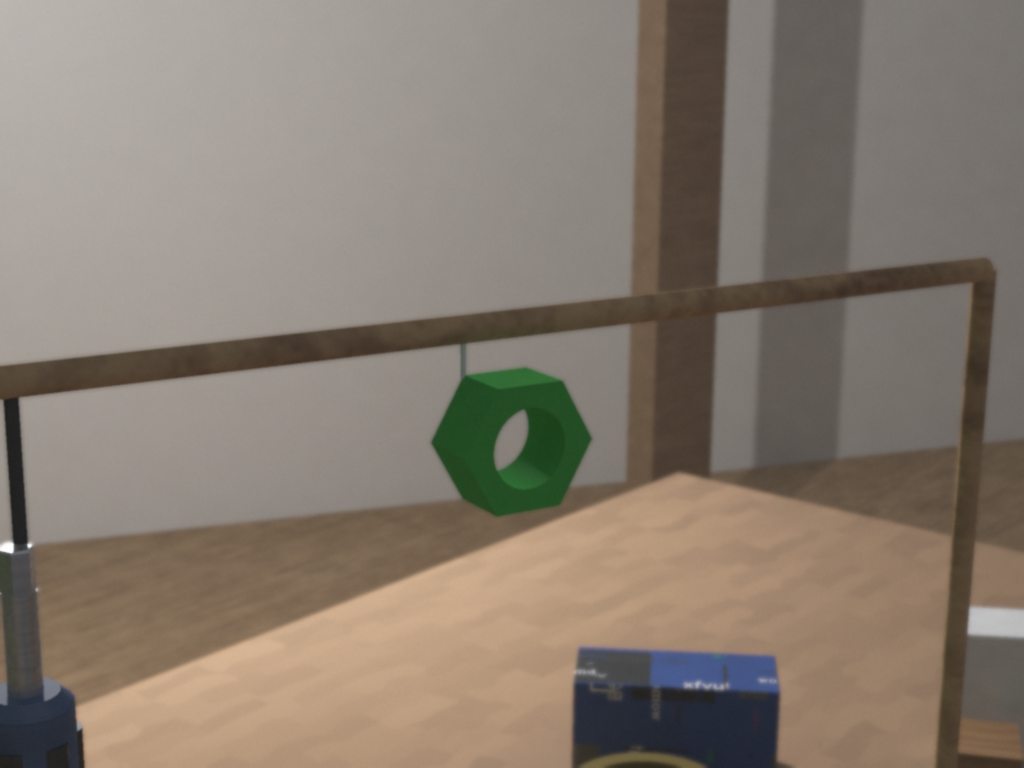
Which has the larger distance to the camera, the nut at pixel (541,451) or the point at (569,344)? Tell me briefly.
The point at (569,344) sits farther back.
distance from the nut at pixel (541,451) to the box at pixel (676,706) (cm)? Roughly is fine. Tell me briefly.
Best guess: 66 cm.
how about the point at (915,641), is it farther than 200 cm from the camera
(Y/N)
N
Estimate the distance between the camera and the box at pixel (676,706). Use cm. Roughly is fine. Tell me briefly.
I'd estimate 104 cm.
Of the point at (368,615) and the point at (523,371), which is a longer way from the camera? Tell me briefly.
The point at (368,615) is the more distant one.
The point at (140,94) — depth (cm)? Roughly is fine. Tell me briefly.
About 324 cm.
